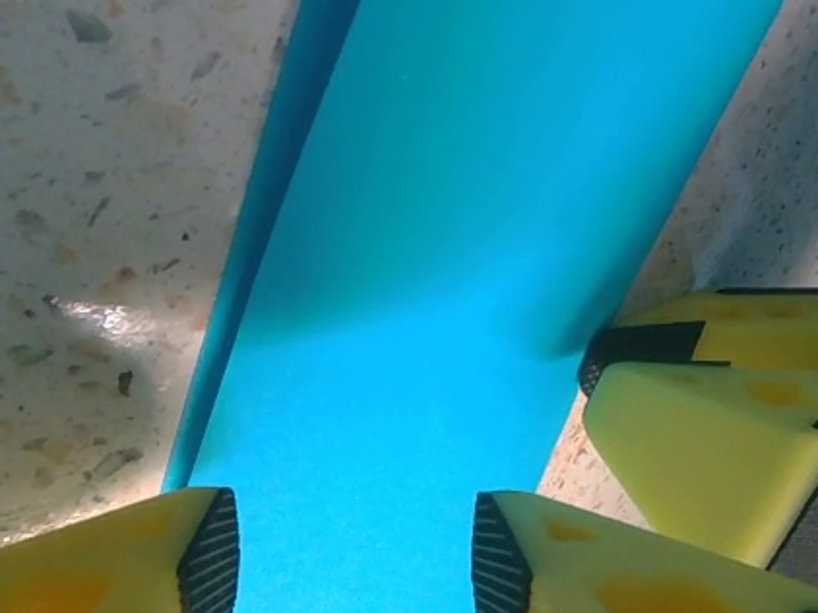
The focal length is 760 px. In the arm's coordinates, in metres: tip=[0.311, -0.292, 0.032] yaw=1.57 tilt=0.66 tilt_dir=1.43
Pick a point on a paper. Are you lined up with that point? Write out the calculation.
Paper: at (501, 208)
Spot straight below the gripper: (264, 421)
Error right in the image ≈ 0.044 m
Error up in the image ≈ 0.021 m
Image right, in the arm's axes = (cos(yaw), sin(yaw)) = (cos(1.57), sin(1.57)) = (0.001, 1.000)
Image up, in the arm's axes = (-sin(yaw), cos(yaw)) = (-1.000, 0.001)
Move = error right × image right + error up × image up = 0.044 × (0.001, 1.000) + 0.021 × (-1.000, 0.001) = (-0.021, 0.044) m
Target = tip + move = (0.311, -0.292) + (-0.021, 0.044) = (0.290, -0.248) m
Distance to move = √((-0.021)² + 0.044²) = 0.049 m
Lined up (within 0.02 m)? 0.049 ≥ 0.02, so no
